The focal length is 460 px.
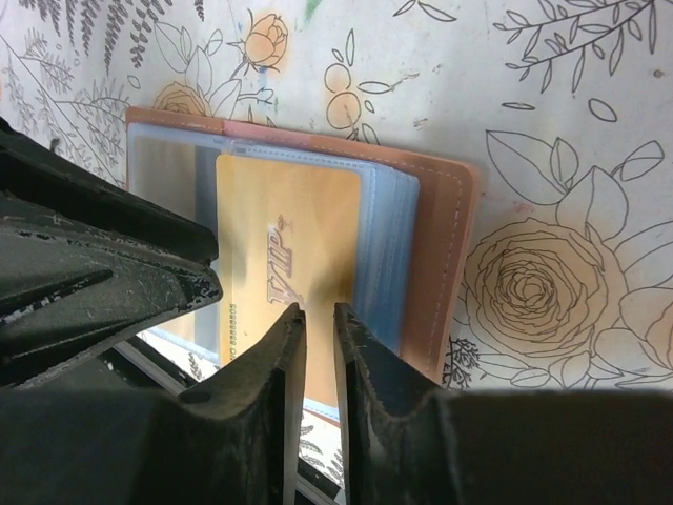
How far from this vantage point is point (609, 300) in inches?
4.52

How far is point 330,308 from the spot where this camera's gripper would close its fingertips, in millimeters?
5

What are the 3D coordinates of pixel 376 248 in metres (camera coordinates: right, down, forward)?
(0.012, -0.001, 0.138)

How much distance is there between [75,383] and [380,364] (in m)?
0.278

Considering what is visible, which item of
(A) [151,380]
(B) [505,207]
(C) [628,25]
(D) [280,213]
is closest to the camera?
(C) [628,25]

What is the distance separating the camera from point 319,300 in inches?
6.07

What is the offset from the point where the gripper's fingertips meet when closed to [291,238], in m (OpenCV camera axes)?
(-0.010, -0.025, 0.004)

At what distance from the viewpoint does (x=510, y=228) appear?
12.4 cm

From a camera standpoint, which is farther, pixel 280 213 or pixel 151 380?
pixel 151 380

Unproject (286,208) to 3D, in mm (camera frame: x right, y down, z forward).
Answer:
(-17, -14, 151)

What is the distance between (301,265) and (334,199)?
2.7 centimetres

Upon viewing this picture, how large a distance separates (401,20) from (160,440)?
0.419 feet

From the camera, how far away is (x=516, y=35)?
0.113 metres

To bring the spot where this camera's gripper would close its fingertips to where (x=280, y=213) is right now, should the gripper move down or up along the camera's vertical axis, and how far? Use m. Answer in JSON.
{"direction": "up", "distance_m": 0.033}

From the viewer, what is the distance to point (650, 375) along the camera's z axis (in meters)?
0.113

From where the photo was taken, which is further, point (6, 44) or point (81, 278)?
point (6, 44)

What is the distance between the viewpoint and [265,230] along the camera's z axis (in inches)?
6.19

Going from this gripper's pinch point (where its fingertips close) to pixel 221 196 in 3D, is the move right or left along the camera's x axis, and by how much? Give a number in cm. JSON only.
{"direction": "left", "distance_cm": 3.6}

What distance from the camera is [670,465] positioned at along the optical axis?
3.1 cm

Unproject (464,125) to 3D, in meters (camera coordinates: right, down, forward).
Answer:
(0.035, -0.034, 0.125)

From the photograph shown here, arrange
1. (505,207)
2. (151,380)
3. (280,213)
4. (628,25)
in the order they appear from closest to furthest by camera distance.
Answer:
(628,25)
(505,207)
(280,213)
(151,380)

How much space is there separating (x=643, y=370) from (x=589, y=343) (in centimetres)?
1.3

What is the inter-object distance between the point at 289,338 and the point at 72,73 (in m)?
0.197

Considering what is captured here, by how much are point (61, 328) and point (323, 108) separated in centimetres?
11.0

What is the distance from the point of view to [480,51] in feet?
0.390

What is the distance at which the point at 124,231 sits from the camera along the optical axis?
15.7 cm

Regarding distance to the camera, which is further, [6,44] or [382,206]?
[6,44]
